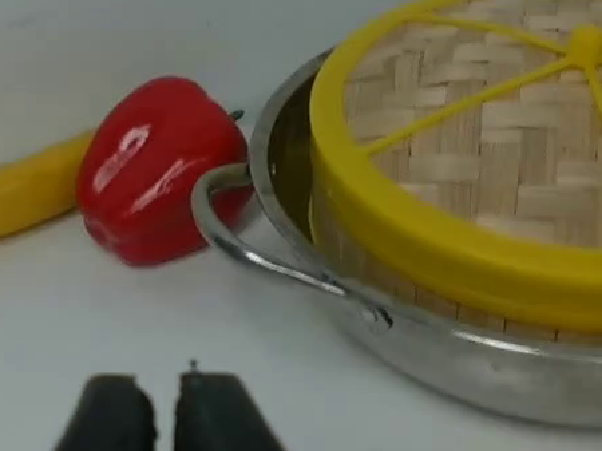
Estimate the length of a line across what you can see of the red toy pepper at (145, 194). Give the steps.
Actual span ≈ 9.1 cm
Endpoints: (116, 255), (199, 87)
Apparent span = √((199 - 116)² + (255 - 87)²) = 187 px
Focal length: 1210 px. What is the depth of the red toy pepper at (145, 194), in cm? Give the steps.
Depth = focal length · actual span / apparent span = 1210 · 9.1 / 187 = 58.9 cm
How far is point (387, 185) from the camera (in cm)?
47.4
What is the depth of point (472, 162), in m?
0.473
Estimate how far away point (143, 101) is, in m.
0.589
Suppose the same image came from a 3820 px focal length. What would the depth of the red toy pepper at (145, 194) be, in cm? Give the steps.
Depth = focal length · actual span / apparent span = 3820 · 9.1 / 187 = 185.9 cm
